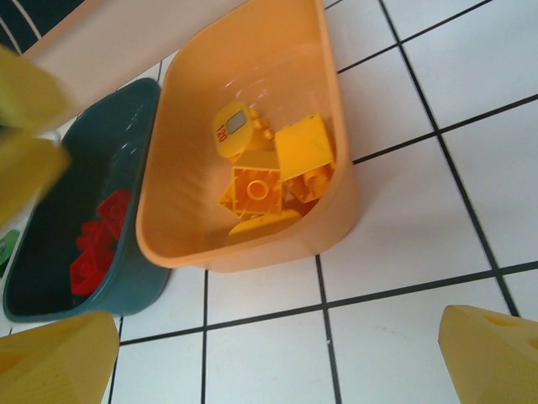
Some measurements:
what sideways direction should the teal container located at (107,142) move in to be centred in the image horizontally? right
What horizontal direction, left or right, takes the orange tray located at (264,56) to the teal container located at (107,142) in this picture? left
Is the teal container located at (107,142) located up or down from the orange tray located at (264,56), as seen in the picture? down
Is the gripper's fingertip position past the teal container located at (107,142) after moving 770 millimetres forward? yes
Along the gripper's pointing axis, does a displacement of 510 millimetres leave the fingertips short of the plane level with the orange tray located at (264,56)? no
